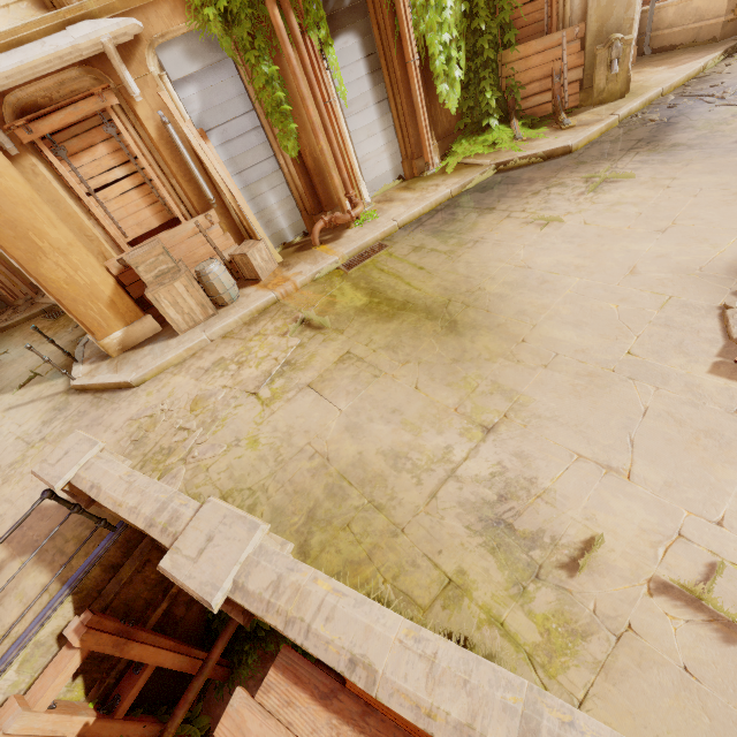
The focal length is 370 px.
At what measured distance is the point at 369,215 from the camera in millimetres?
8398

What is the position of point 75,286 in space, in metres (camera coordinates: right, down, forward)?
(-5.25, -1.47, 6.60)

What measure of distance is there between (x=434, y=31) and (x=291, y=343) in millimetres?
7178

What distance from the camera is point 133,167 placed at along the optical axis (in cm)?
660

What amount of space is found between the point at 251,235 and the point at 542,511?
7372 mm

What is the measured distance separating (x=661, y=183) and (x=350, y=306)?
547cm

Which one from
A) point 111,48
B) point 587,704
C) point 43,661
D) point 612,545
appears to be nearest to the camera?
point 587,704

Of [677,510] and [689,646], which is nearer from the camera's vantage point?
[689,646]

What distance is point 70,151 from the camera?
20.0 ft

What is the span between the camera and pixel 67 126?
19.5 ft

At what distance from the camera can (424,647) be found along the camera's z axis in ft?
5.78

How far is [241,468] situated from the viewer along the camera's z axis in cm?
451

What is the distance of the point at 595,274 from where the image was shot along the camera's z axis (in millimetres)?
4977

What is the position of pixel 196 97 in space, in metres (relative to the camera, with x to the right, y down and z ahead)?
(-3.11, -4.89, 6.65)

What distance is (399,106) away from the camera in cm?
840

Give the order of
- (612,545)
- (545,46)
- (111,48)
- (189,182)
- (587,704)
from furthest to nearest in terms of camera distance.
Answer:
(545,46)
(189,182)
(111,48)
(612,545)
(587,704)

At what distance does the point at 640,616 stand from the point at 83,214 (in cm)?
903

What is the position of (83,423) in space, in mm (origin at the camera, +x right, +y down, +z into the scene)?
(-4903, 941, 6340)

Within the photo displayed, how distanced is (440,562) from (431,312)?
347 centimetres

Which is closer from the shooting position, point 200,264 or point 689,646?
point 689,646

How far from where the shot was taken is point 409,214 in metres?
7.83

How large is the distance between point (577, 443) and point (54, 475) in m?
5.00

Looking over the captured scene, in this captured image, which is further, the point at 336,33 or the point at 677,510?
the point at 336,33
